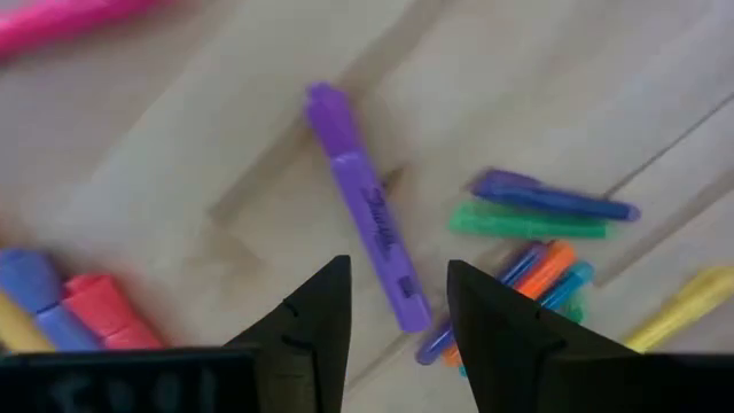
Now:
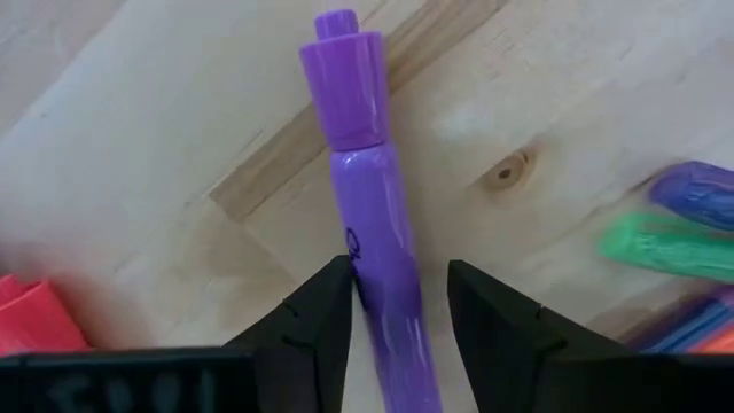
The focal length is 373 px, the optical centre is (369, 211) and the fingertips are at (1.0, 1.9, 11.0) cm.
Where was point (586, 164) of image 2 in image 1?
[433, 176]
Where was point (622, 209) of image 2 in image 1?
[459, 201]
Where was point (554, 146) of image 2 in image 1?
[413, 168]
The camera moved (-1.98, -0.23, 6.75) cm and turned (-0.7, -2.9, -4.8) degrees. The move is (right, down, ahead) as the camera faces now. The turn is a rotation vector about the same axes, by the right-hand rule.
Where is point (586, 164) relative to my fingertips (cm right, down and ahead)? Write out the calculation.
In image 1: (433, 176)
Lens distortion: small
Corrected for the turn = (433, 176) rotated by (0.7, 2.9, 4.8) degrees = (456, 177)
Parallax in x = 456 − 586 = -130 px
Pixels from centre = 456 − 369 = 87 px
Depth = (focal length × move right − pixels from centre × move ahead) ÷ parallax = (373 × (-1.98) − 87 × 6.75) ÷ (-130) = (-738.54 − 587.25) ÷ (-130) = -1325.79 ÷ (-130) = 10.2 cm
Right of the camera = (x − centre x) × depth ÷ focal length = (586 − 369) × 10.2 ÷ 373 = 5.9 cm
Down from the camera = (y − centre y) × depth ÷ focal length = (164 − 211) × 10.2 ÷ 373 = -1.3 cm
Offset = (right, down, depth) − fingertips = (5.9, -1.3, 10.2) − (1.0, 1.9, 11.0) = (4.9, -3.2, -0.8) cm
Would the fingertips close on that exact spot? no
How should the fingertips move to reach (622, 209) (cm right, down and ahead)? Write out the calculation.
In image 1: (459, 201)
Lens distortion: small
Corrected for the turn = (459, 201) rotated by (0.7, 2.9, 4.8) degrees = (480, 205)
Parallax in x = 480 − 622 = -142 px
Pixels from centre = 480 − 369 = 111 px
Depth = (focal length × move right − pixels from centre × move ahead) ÷ parallax = (373 × (-1.98) − 111 × 6.75) ÷ (-142) = (-738.54 − 749.25) ÷ (-142) = -1487.79 ÷ (-142) = 10.5 cm
Right of the camera = (x − centre x) × depth ÷ focal length = (622 − 369) × 10.5 ÷ 373 = 7.1 cm
Down from the camera = (y − centre y) × depth ÷ focal length = (209 − 211) × 10.5 ÷ 373 = -0.1 cm
Offset = (right, down, depth) − fingertips = (7.1, -0.1, 10.5) − (1.0, 1.9, 11.0) = (6.1, -2.0, -0.5) cm
Would the fingertips close on that exact spot? no
